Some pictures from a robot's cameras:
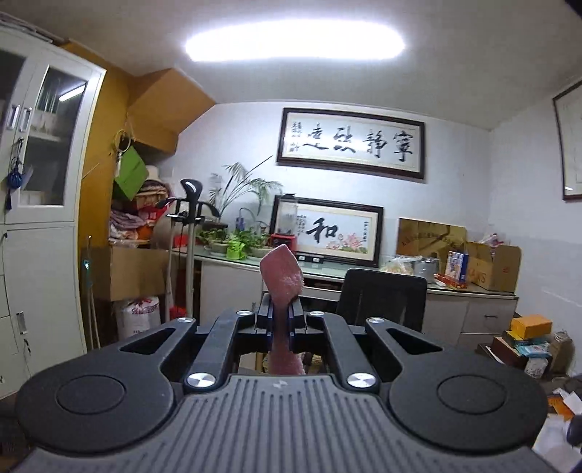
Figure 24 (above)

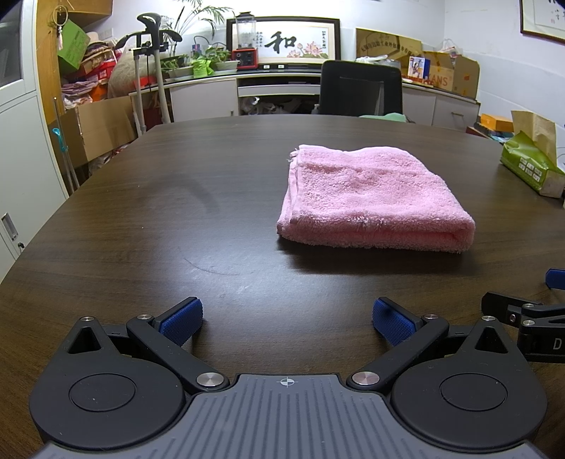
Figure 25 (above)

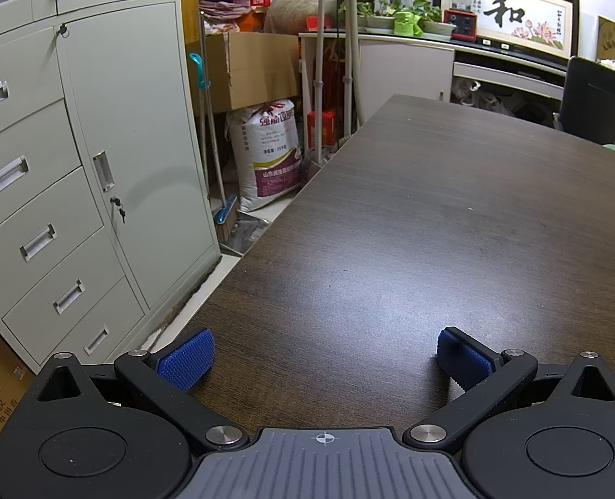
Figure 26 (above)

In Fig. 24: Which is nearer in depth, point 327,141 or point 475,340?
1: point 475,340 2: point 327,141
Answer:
1
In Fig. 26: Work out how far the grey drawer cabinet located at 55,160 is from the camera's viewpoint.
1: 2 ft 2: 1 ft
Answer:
1
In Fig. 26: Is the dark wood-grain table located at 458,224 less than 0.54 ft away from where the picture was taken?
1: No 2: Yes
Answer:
1
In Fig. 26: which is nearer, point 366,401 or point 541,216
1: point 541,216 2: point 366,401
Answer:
2
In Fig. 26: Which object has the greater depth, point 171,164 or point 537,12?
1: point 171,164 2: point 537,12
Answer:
2
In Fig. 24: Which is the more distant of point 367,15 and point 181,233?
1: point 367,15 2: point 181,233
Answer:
2
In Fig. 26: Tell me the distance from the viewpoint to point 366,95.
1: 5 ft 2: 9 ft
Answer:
1
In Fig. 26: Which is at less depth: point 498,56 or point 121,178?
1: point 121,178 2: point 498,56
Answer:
1
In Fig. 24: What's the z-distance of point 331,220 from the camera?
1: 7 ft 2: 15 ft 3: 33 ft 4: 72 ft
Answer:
1
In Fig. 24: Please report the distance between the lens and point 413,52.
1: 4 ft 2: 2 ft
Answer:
1
